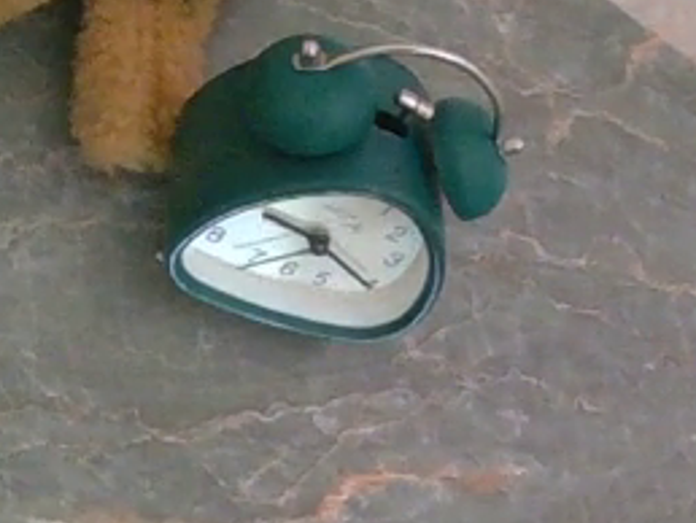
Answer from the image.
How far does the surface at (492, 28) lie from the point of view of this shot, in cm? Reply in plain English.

In camera coordinates, the surface at (492, 28) has a depth of 46.2 cm.

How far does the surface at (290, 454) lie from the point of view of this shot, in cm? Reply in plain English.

In camera coordinates, the surface at (290, 454) has a depth of 35.1 cm.

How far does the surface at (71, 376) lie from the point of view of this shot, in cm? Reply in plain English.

In camera coordinates, the surface at (71, 376) has a depth of 32.5 cm.

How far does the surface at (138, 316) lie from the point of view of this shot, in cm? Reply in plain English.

In camera coordinates, the surface at (138, 316) has a depth of 34.2 cm.

